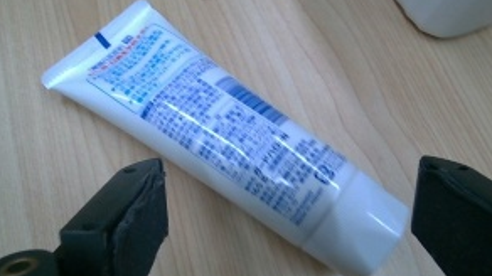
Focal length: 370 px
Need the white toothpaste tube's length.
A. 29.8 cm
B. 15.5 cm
B
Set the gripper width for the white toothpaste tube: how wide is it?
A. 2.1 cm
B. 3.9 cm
B
